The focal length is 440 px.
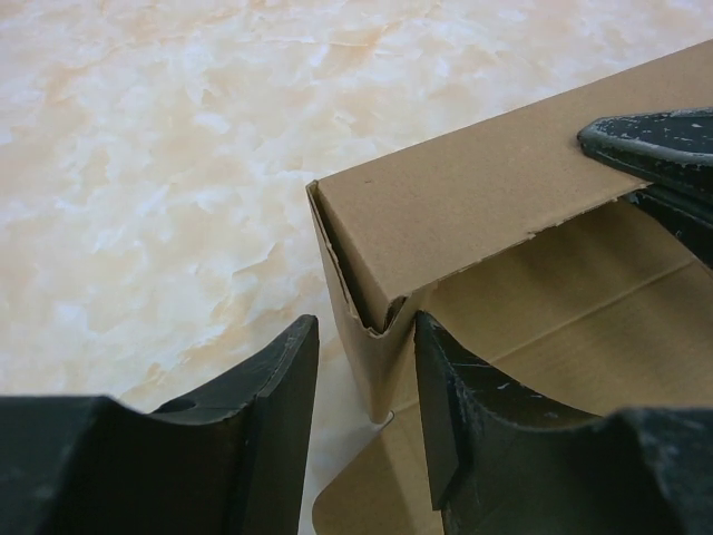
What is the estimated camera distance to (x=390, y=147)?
0.837ft

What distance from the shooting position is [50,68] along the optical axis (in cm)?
29.1

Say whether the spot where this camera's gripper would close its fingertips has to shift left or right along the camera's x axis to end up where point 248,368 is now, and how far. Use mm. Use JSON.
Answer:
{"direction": "left", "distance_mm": 26}

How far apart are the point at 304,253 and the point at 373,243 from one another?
11.1 cm

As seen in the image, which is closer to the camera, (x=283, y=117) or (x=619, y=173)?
(x=619, y=173)

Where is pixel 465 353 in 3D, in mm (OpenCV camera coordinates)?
(25, 21, 105)

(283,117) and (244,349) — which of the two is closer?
(244,349)

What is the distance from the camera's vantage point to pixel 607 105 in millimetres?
147

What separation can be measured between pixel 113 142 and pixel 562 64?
0.292 meters

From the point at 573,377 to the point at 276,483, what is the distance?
0.152 m

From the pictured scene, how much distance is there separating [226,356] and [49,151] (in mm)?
176

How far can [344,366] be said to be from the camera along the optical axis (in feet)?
0.636

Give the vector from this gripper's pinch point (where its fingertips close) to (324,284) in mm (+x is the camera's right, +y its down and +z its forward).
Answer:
(-19, -11, 64)

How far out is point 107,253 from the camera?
22.2 centimetres

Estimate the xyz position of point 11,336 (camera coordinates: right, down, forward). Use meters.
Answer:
(-0.164, 0.032, 0.201)

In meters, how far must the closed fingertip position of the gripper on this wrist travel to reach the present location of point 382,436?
0.059

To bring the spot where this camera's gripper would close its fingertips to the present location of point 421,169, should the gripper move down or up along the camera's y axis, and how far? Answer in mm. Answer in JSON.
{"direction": "up", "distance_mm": 49}

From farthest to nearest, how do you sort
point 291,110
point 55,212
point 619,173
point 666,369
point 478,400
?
1. point 291,110
2. point 55,212
3. point 666,369
4. point 619,173
5. point 478,400

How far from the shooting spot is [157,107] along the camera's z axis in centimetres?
27.2

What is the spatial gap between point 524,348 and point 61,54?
35.1cm

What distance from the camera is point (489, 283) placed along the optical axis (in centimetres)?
21.2

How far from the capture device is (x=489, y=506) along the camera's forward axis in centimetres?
6.4

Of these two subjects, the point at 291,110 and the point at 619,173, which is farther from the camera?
the point at 291,110

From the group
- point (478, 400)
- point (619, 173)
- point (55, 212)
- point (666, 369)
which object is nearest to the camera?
point (478, 400)

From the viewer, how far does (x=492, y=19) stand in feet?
1.029

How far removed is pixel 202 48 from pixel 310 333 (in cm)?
26.2

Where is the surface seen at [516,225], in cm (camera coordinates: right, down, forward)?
(4.2, -1.1, 11.7)
